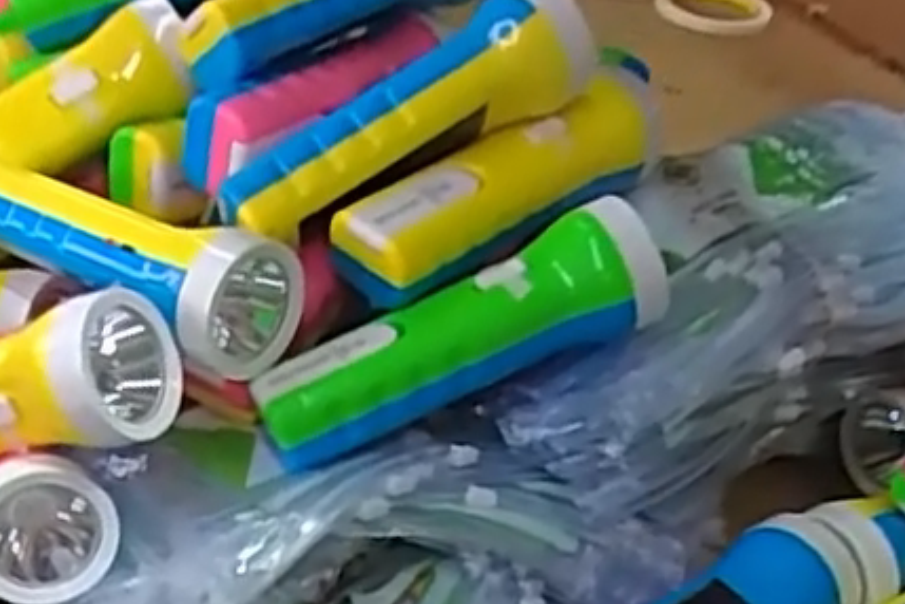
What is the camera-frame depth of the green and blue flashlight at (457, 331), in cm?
49.1
